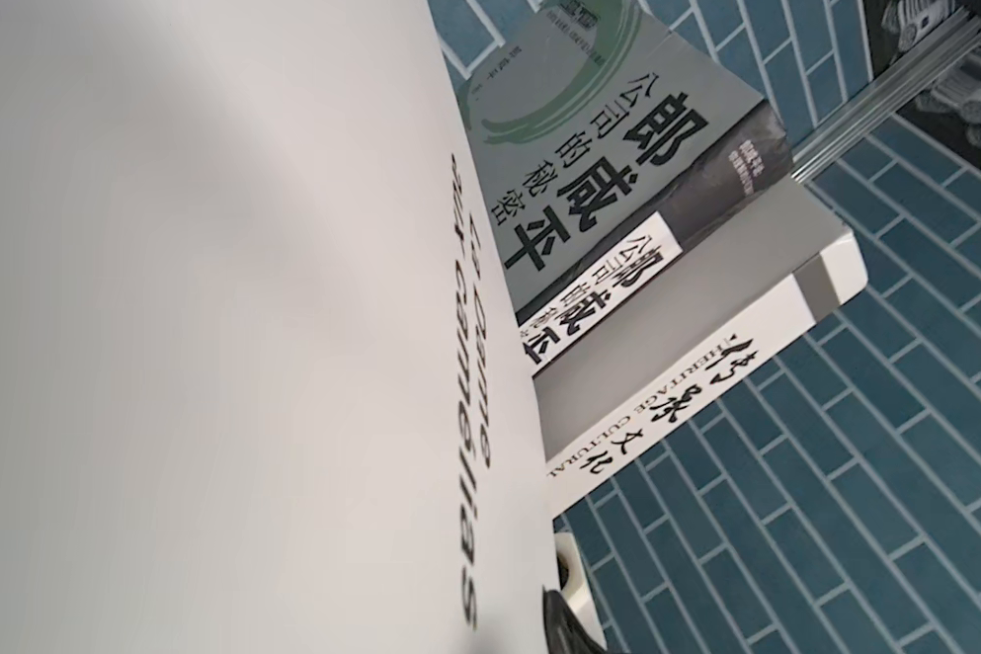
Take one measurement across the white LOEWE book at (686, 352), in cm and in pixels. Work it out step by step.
True span ≈ 5.6 cm
Endpoints: (640, 290), (718, 394)
Span in the image = sqrt((718 - 640)^2 + (394 - 290)^2) = 130 px
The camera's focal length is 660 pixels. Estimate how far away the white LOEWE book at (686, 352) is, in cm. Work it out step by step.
Distance from the camera = focal length * true span / span in the image = 660 * 5.6 / 130 = 28.4 cm
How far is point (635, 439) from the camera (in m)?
0.305
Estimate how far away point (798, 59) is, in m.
0.763
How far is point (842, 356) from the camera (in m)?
0.770
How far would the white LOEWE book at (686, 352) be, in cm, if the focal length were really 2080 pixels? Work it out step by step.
Distance from the camera = focal length * true span / span in the image = 2080 * 5.6 / 130 = 89.6 cm
